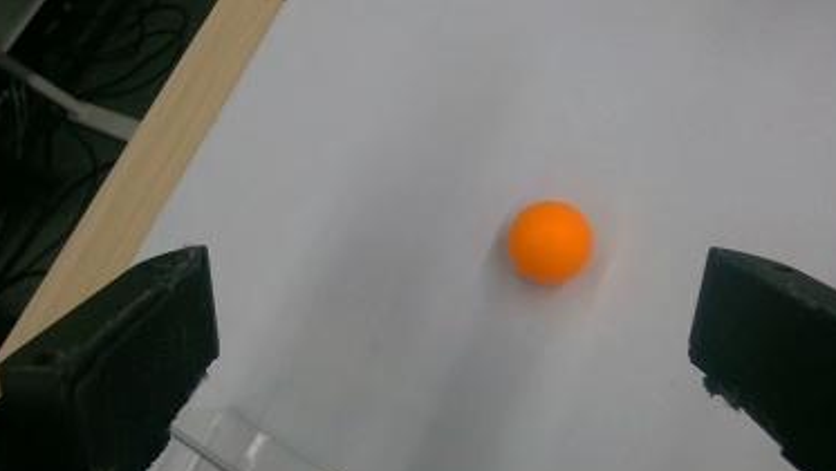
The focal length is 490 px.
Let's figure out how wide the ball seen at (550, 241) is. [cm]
I'd put it at 4.1 cm.
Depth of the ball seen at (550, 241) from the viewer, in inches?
8.9 in.
